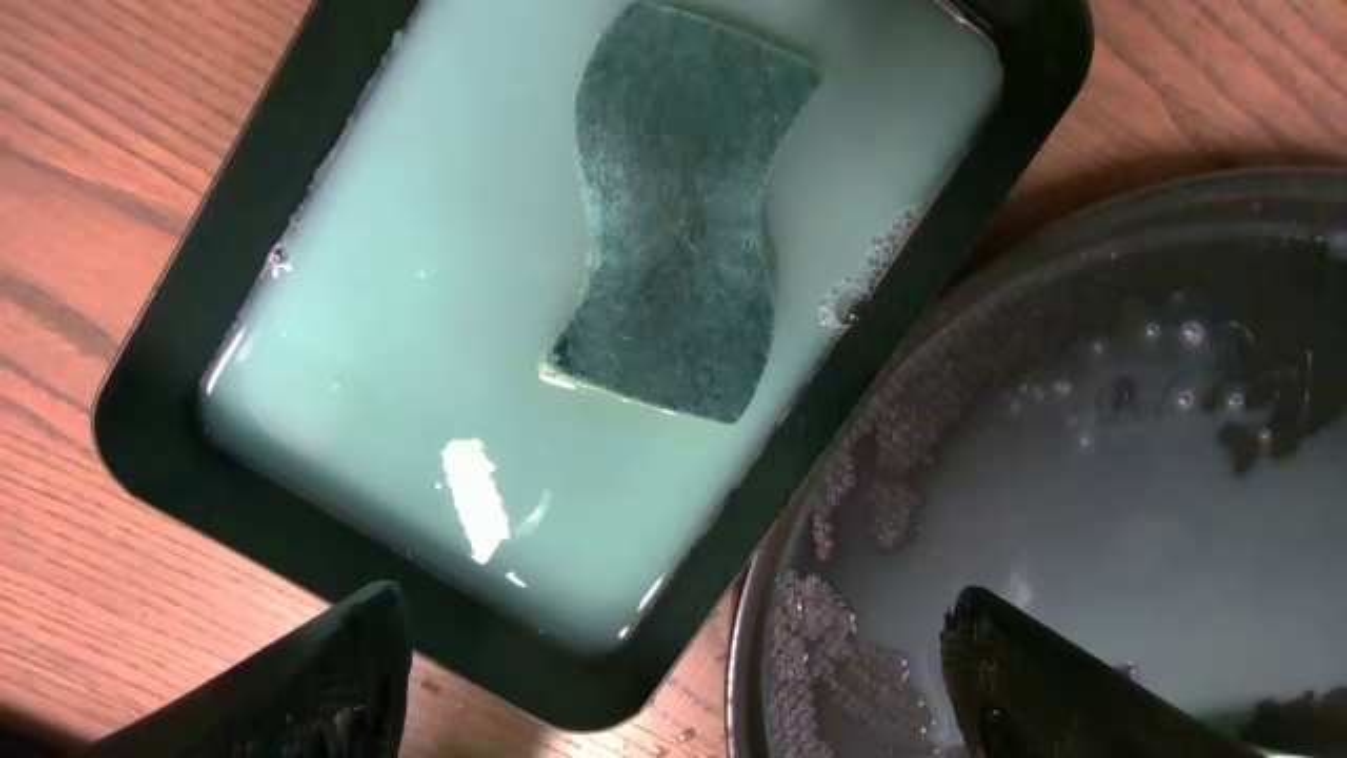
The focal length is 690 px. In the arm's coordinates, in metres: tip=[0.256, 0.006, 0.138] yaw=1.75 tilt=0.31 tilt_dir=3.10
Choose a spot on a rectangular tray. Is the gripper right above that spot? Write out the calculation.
Rectangular tray: at (581, 693)
Spot straight below the gripper: (647, 414)
Gap right in the picture ≈ -0.024 m
Gap up in the picture ≈ -0.098 m
Picture right, in the arm's axes = (cos(yaw), sin(yaw)) = (cos(1.75), sin(1.75)) = (-0.178, 0.984)
Picture up, in the arm's axes = (-sin(yaw), cos(yaw)) = (-0.984, -0.178)
Move = gap right · picture right + gap up · picture up = -0.024 · (-0.178, 0.984) + (-0.098) · (-0.984, -0.178) = (0.101, -0.006) m
Target = tip + move = (0.256, 0.006) + (0.101, -0.006) = (0.357, 0.000) m
Distance to move = √(0.101² + (-0.006)²) = 0.101 m
Lined up (within 0.02 m)? 0.101 ≥ 0.02, so no
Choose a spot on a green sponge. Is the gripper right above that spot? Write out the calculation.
Green sponge: at (695, 93)
Spot straight below the gripper: (647, 414)
Gap right in the picture ≈ 0.013 m
Gap up in the picture ≈ 0.100 m
Picture right, in the arm's axes = (cos(yaw), sin(yaw)) = (cos(1.75), sin(1.75)) = (-0.178, 0.984)
Picture up, in the arm's axes = (-sin(yaw), cos(yaw)) = (-0.984, -0.178)
Move = gap right · picture right + gap up · picture up = 0.013 · (-0.178, 0.984) + 0.100 · (-0.984, -0.178) = (-0.101, -0.005) m
Target = tip + move = (0.256, 0.006) + (-0.101, -0.005) = (0.155, 0.001) m
Distance to move = √((-0.101)² + (-0.005)²) = 0.101 m
Lined up (within 0.02 m)? 0.101 ≥ 0.02, so no
